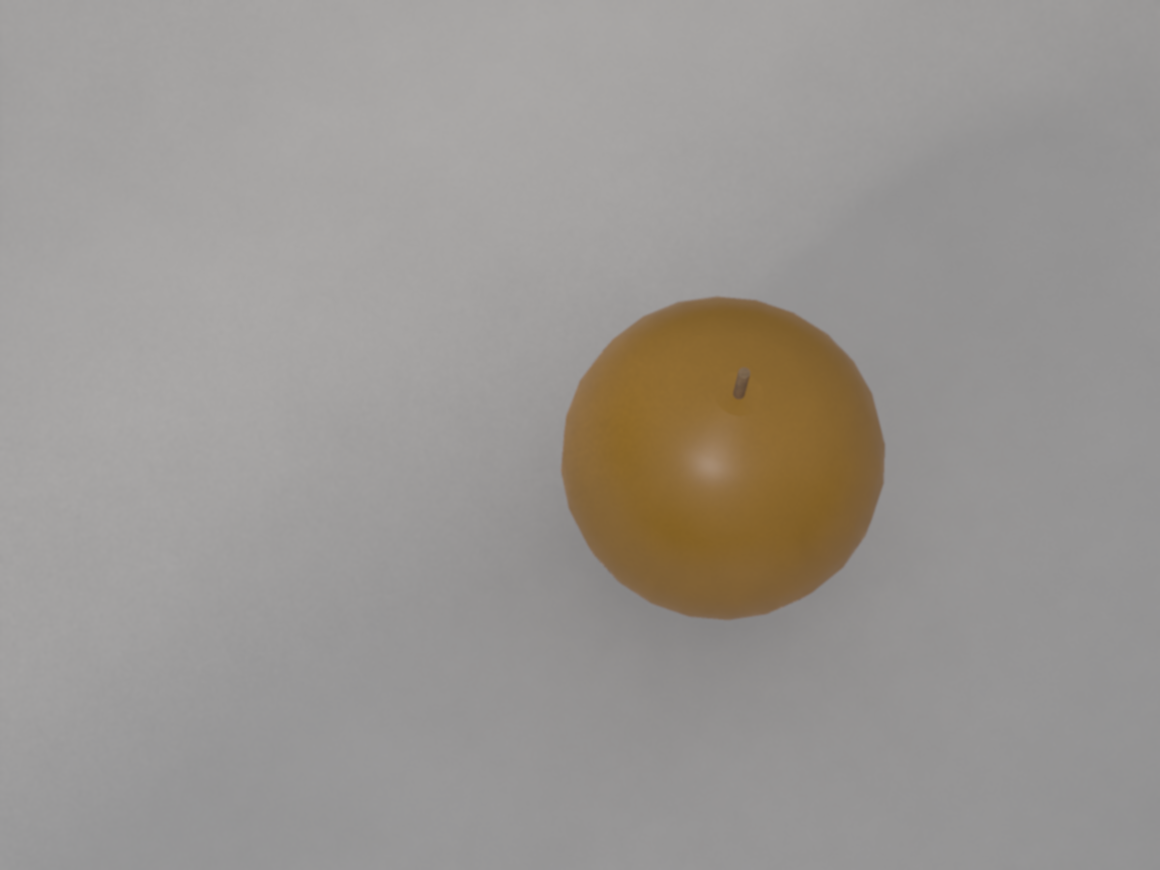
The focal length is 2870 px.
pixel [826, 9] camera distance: 721 mm
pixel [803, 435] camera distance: 602 mm
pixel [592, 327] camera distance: 680 mm
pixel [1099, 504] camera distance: 668 mm
